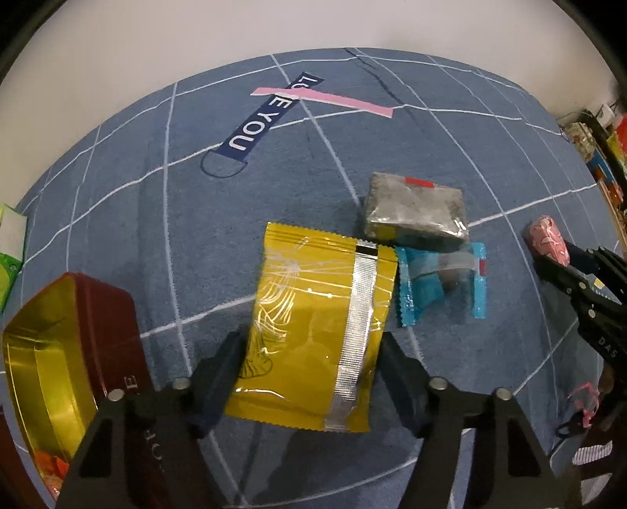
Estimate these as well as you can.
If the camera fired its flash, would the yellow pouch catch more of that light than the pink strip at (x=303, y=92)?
Yes.
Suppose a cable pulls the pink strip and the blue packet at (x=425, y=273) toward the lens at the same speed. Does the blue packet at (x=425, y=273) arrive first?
Yes.
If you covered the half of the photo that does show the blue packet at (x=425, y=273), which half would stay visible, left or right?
Left.
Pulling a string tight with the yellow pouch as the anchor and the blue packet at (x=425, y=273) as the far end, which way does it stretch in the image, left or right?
Right.
